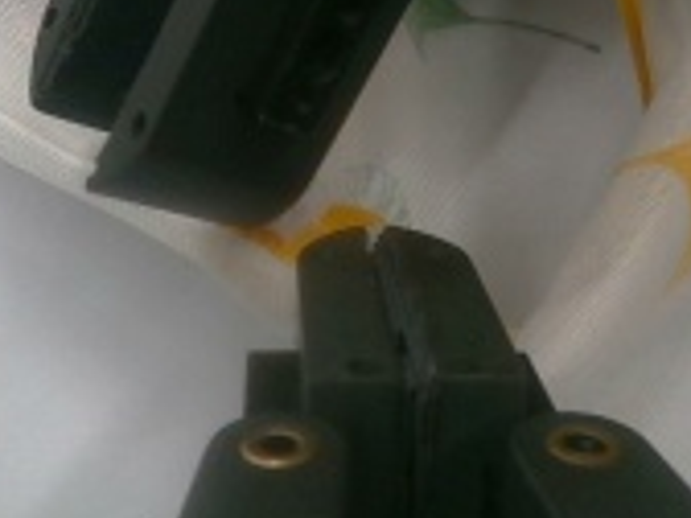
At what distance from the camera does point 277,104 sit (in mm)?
108

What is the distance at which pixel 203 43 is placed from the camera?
0.100 m

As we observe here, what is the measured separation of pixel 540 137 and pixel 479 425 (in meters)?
0.115

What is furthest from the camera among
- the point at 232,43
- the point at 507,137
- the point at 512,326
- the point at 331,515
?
the point at 507,137

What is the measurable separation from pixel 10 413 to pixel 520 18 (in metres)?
0.136

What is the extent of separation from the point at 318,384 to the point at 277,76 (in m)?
0.042

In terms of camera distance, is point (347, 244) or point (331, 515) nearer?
point (331, 515)

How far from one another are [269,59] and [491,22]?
110mm

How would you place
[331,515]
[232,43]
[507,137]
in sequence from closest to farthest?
[331,515] < [232,43] < [507,137]

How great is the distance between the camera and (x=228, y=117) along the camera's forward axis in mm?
106

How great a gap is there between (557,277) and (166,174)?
0.076 m

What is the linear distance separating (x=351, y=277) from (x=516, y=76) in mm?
107

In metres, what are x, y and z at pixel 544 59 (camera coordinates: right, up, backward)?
(0.043, 0.043, -0.195)

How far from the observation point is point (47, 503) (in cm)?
13.9

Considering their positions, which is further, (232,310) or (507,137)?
(507,137)

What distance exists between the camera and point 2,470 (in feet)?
0.468

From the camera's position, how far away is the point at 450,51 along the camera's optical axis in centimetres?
19.6

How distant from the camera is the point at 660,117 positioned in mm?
159

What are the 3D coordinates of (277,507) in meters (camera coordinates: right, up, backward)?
(-0.005, -0.018, -0.065)

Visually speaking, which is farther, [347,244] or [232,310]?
[232,310]

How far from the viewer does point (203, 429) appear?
0.480 feet

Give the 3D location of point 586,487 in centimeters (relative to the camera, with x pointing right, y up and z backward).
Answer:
(1.8, -1.7, -6.7)

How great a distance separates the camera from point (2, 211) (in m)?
0.174
